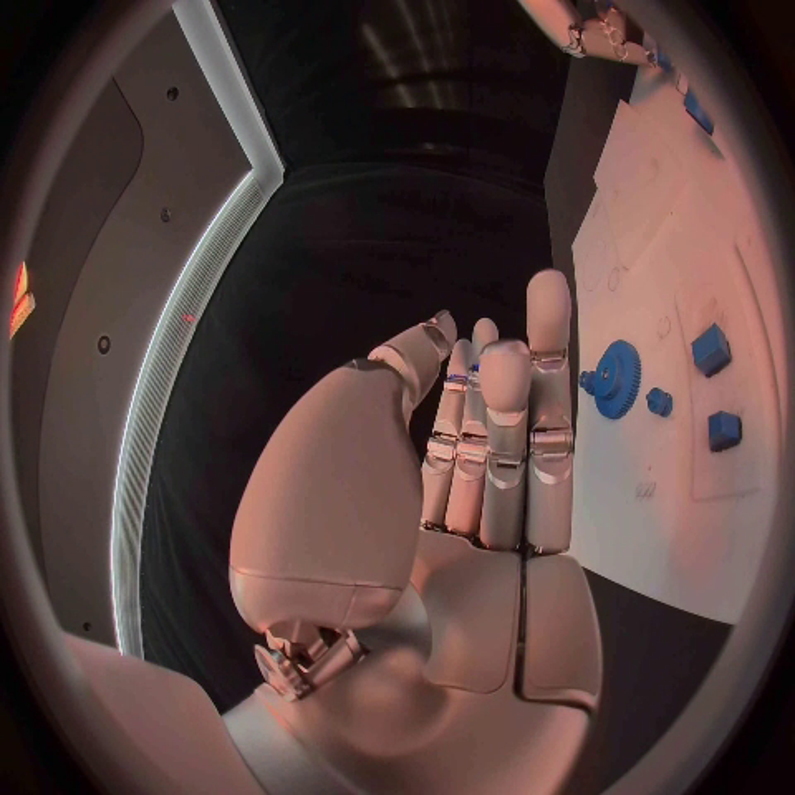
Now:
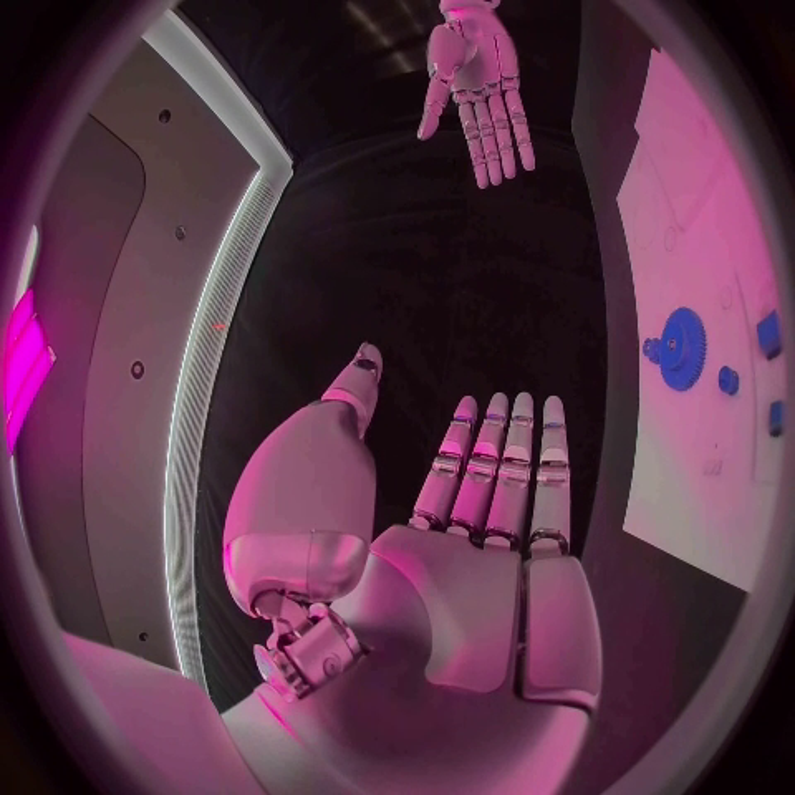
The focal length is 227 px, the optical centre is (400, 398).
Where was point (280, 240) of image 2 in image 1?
[261, 245]
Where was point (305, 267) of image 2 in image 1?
[281, 276]
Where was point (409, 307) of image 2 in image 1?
[375, 329]
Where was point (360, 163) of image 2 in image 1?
[347, 184]
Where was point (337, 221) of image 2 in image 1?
[317, 236]
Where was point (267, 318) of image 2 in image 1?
[238, 319]
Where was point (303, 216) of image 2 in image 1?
[286, 225]
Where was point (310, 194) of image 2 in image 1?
[296, 205]
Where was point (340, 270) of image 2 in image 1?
[314, 285]
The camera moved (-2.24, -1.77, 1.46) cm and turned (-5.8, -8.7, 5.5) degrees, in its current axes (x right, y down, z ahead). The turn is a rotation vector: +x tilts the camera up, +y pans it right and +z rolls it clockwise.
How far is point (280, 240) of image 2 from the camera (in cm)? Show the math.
Same point in image 1: (261, 245)
Lens distortion: too large to triangulate
Estimated depth: about 105.0 cm
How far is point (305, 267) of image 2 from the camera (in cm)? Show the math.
Same point in image 1: (281, 276)
Lens distortion: too large to triangulate
Estimated depth: about 91.1 cm
